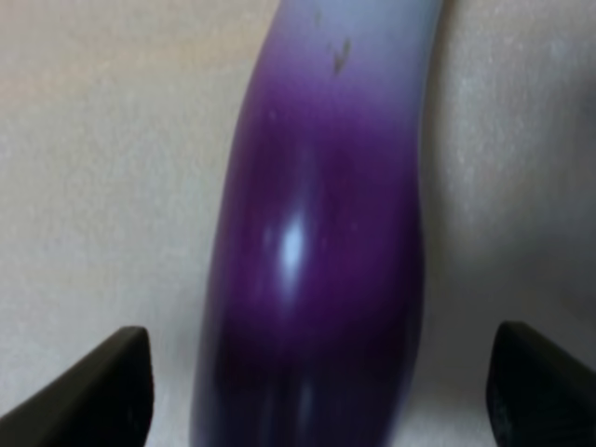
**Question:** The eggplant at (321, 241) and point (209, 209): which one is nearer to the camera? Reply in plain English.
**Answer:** The eggplant at (321, 241) is in front.

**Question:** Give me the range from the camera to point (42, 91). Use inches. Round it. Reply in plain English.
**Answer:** 5 inches or so.

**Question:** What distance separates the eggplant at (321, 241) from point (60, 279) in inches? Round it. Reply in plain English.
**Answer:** Roughly 3 inches in a straight line.

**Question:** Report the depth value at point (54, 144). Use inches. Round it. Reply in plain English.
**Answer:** Approximately 6 inches.

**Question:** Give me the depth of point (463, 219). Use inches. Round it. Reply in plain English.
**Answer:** Roughly 6 inches.

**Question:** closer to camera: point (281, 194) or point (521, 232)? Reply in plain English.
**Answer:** The nearer one is point (281, 194).

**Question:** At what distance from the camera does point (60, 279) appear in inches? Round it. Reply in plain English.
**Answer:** Maybe 6 inches.

